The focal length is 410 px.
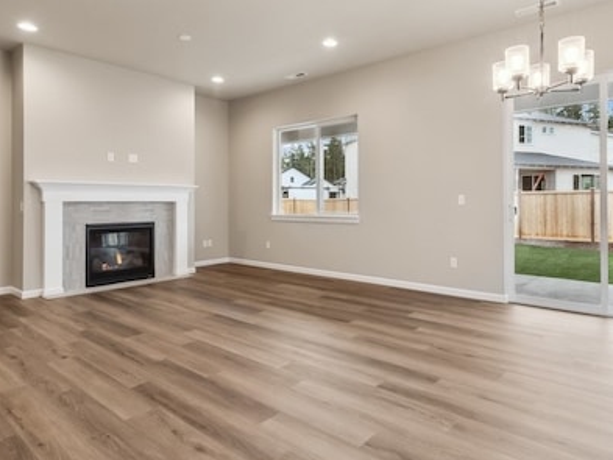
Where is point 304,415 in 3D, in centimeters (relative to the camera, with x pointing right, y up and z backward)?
(0, -98, -228)

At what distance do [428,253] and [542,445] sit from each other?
3.32 metres

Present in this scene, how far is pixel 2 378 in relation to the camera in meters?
2.88

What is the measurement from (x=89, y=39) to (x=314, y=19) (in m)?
2.66

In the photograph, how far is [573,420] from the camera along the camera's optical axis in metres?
2.11

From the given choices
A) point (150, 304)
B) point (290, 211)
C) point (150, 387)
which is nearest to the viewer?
point (150, 387)

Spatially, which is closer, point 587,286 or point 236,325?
point 236,325

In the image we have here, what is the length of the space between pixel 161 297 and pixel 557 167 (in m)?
4.90

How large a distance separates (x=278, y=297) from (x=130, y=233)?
99.6 inches

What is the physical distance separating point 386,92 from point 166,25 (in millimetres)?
2788

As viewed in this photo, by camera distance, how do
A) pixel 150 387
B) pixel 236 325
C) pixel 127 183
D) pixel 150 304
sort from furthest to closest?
pixel 127 183 → pixel 150 304 → pixel 236 325 → pixel 150 387

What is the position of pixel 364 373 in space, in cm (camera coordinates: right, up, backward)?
(39, -95, -279)

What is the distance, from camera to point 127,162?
5.95 m

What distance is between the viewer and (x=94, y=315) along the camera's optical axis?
4364 mm

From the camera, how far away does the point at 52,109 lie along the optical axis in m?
5.22

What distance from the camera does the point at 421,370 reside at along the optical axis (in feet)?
9.19

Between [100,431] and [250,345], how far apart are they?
4.34 feet

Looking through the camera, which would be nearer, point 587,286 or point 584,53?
point 584,53

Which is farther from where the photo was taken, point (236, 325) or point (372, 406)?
point (236, 325)

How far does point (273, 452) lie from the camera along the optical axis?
1955 millimetres

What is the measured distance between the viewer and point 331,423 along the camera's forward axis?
2188 millimetres

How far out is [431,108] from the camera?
4.97m

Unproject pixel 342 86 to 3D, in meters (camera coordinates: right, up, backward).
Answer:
(0.54, 2.13, -5.99)
